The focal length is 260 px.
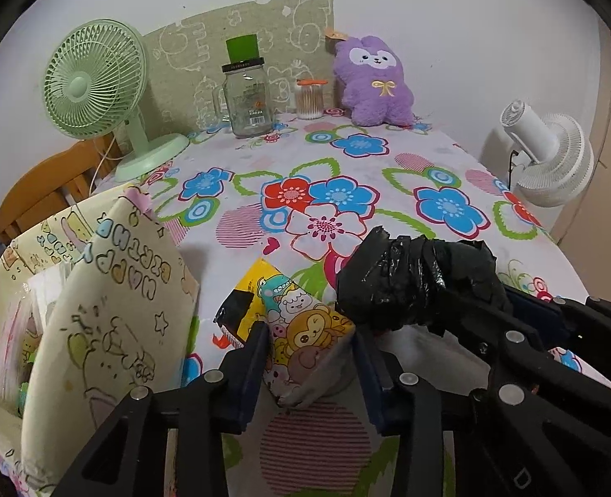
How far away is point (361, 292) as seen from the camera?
122 millimetres

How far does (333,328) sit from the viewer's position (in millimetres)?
107

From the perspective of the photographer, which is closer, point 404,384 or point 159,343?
point 404,384

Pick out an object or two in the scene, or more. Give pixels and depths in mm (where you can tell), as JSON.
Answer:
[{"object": "wooden chair", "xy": [45, 181]}, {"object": "white fan", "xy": [550, 156]}, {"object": "glass jar", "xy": [248, 98]}, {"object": "green desk fan", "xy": [91, 78]}, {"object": "yellow tissue pack", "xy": [302, 326], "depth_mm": 109}, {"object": "purple plush rabbit", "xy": [374, 82], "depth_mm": 364}]

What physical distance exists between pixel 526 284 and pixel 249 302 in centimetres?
21.3

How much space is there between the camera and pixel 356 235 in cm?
20.6

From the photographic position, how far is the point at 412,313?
0.109m

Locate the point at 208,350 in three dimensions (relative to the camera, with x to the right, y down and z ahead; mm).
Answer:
(-63, 64, 145)

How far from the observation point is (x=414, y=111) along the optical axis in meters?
0.519

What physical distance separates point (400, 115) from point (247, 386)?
45.9 centimetres

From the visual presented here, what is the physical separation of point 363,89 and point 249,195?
29.0cm

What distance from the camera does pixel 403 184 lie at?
0.843 ft

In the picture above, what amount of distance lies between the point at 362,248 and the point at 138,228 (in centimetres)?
11.9

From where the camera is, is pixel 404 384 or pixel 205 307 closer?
pixel 404 384

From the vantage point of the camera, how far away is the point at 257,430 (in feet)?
0.356

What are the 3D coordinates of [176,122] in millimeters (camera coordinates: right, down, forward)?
(-299, -299, 489)

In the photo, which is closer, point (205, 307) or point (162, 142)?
point (205, 307)

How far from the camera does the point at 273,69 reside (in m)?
0.440
